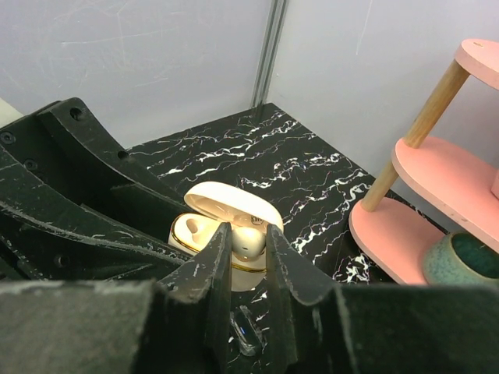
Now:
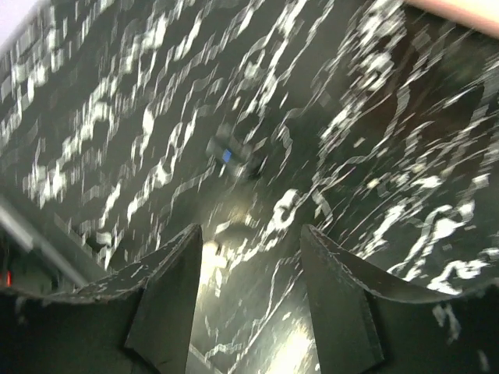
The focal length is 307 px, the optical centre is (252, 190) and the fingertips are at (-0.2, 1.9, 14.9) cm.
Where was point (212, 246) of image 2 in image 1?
out of view
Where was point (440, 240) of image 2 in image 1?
out of view
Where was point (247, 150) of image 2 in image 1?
[258, 334]
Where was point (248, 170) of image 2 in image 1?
[254, 351]
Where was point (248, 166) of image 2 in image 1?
[255, 348]
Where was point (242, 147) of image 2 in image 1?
[254, 329]
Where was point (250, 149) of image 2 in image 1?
[261, 333]
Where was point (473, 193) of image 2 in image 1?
out of view
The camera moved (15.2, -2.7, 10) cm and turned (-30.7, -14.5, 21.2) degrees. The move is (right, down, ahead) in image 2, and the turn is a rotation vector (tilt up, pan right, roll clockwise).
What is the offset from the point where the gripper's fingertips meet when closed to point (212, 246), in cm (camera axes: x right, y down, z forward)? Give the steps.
Same point in image 1: out of view, so can't triangulate
Estimated depth ≈ 34.5 cm
Right of the camera = (x − centre x) × depth / focal length = (212 − 252) × 34.5 / 307 = -4.5 cm
Down from the camera = (y − centre y) × depth / focal length = (246 − 190) × 34.5 / 307 = 6.3 cm
Offset = (right, down, depth) − fingertips = (-4.5, 6.3, 34.5) − (-0.2, 1.9, 14.9) = (-4.3, 4.4, 19.6) cm
If I closed now, would that point be between the fingertips? no
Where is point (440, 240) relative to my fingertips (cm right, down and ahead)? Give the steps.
Same point in image 1: out of view, so can't triangulate
Estimated depth ≈ 29.7 cm
Right of the camera ≈ 18.5 cm
Down from the camera ≈ 4.9 cm
Offset = (right, down, depth) − fingertips = (18.5, 4.9, 29.7) − (-0.2, 1.9, 14.9) = (18.7, 3.0, 14.8) cm
If I closed now, would that point be between the fingertips? no
